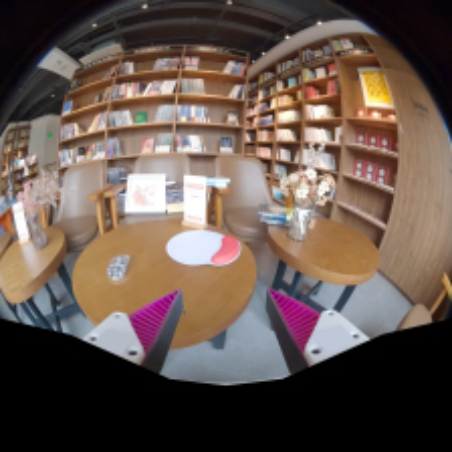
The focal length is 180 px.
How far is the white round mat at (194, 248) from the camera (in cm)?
60.5
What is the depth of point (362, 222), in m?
1.729
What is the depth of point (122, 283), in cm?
38.6
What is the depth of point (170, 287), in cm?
40.7
